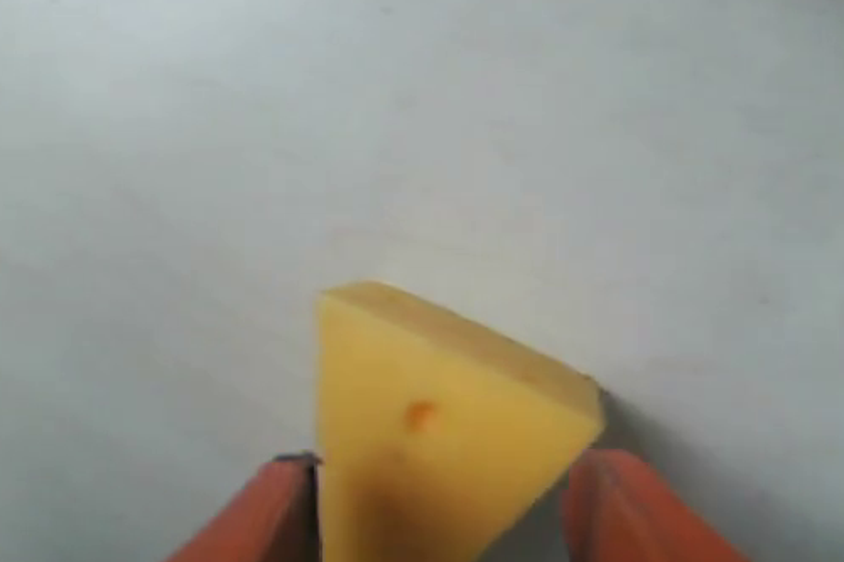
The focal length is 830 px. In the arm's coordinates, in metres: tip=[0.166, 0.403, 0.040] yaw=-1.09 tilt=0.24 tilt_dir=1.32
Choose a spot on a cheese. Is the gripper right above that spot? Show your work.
Cheese: at (429, 431)
Going straight down, the gripper lands at: (472, 466)
Gap right in the picture ≈ -0.008 m
Gap up in the picture ≈ 0.005 m
Picture right, in the arm's axes = (cos(yaw), sin(yaw)) = (cos(-1.09), sin(-1.09)) = (0.462, -0.887)
Picture up, in the arm's axes = (-sin(yaw), cos(yaw)) = (0.887, 0.462)
Move = gap right * picture right + gap up * picture up = -0.008 * (0.462, -0.887) + 0.005 * (0.887, 0.462) = (0.001, 0.009) m
Goal = tip + move = (0.166, 0.403) + (0.001, 0.009) = (0.167, 0.412) m
Length of the move = sqrt(0.001^2 + 0.009^2) = 0.009 m
Lined up (within 0.02 m)? 0.009 < 0.02, so yes
